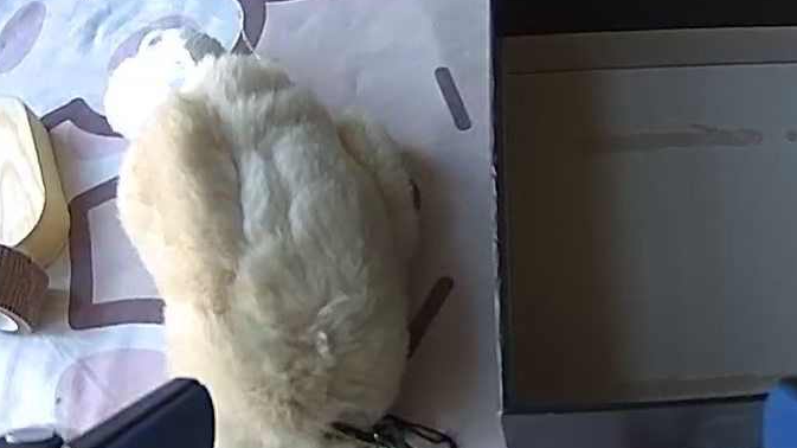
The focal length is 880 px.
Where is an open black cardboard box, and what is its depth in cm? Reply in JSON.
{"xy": [795, 217], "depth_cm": 33.9}
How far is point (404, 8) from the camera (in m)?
0.42
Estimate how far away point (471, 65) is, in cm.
39.3
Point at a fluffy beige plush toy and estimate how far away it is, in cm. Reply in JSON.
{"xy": [272, 261], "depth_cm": 27.2}
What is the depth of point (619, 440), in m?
0.27
